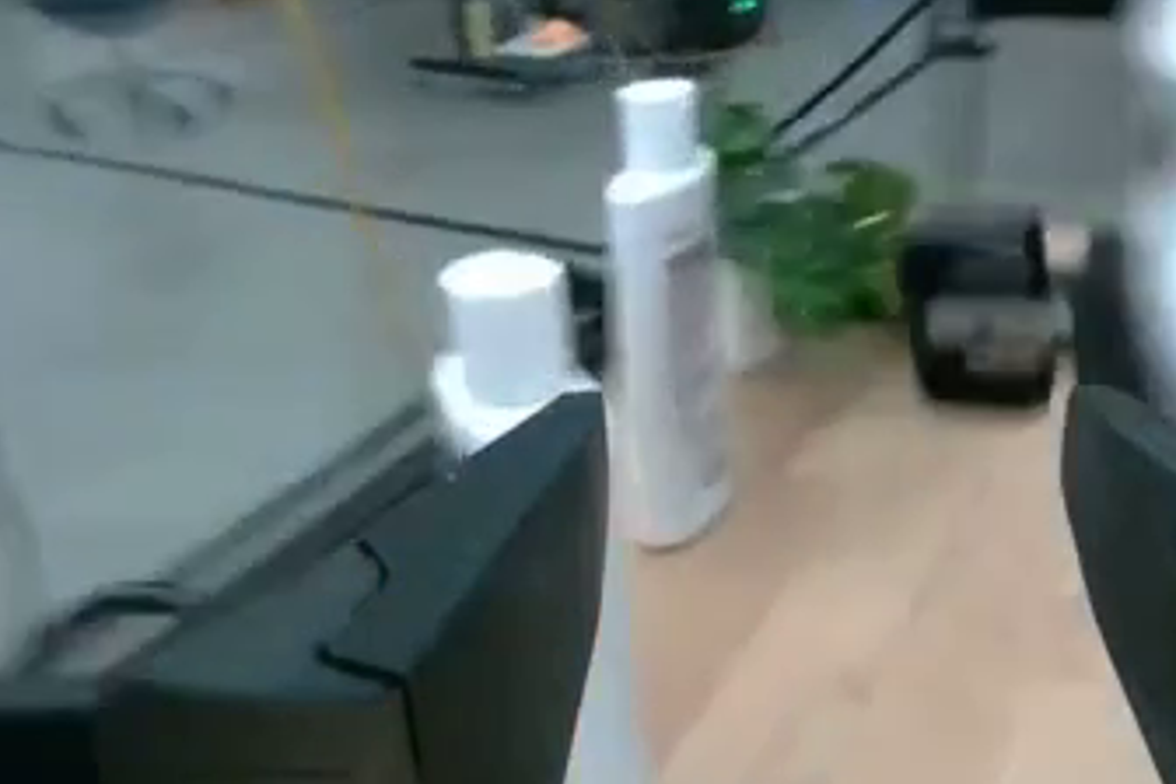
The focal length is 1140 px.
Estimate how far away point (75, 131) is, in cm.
453.4
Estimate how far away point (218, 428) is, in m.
2.308
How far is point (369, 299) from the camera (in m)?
2.867
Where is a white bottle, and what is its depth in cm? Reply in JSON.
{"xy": [663, 274], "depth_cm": 41.4}
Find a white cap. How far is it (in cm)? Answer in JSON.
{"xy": [509, 309], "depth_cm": 25.7}
